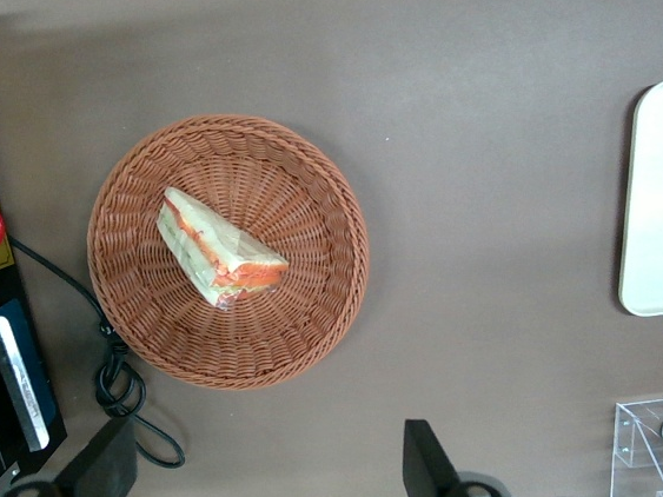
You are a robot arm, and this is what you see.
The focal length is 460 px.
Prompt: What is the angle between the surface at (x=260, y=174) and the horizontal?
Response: 11 deg.

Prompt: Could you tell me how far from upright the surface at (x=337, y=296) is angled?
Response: 28 deg.

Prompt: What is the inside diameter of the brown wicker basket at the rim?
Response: 27cm.

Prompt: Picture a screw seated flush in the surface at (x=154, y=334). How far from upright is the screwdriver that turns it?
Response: 58 deg.

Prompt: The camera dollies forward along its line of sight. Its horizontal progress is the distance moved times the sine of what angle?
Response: 12 deg.

